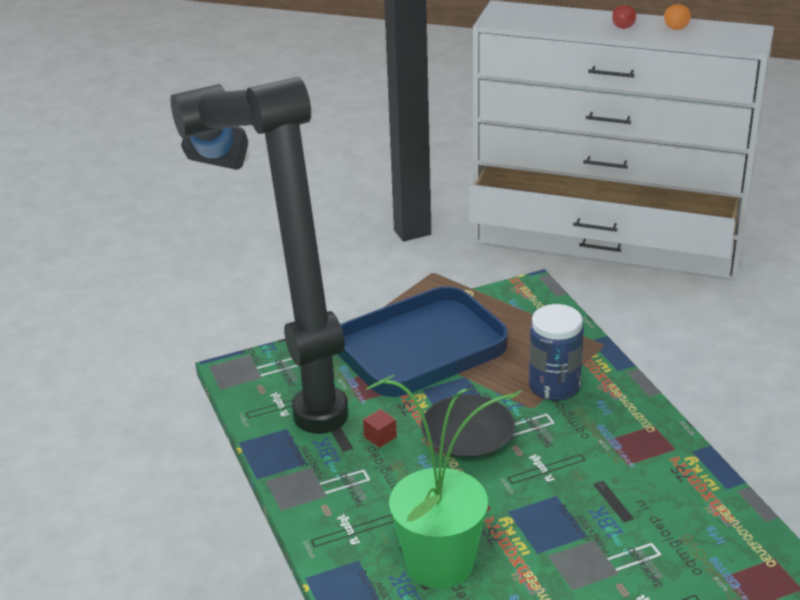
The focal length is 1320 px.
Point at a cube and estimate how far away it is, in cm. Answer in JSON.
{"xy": [379, 428], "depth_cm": 199.4}
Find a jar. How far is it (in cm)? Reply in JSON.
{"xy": [556, 352], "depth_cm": 202.8}
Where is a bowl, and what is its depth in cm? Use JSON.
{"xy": [476, 432], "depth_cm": 202.8}
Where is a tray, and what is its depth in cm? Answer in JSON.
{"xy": [422, 340], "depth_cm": 222.8}
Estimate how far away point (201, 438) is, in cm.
324.2
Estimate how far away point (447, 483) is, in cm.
177.1
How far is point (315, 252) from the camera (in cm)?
191.4
